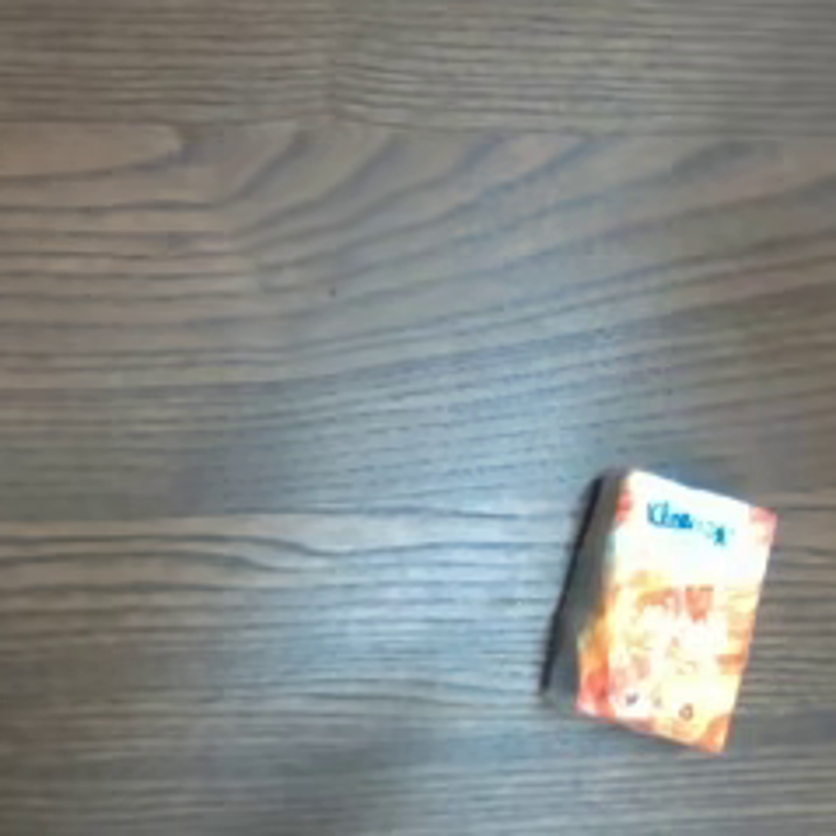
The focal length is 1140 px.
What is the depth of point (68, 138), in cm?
34.7
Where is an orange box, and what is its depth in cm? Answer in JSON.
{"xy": [669, 568], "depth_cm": 33.6}
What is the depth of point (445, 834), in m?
0.349
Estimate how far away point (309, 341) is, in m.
0.353
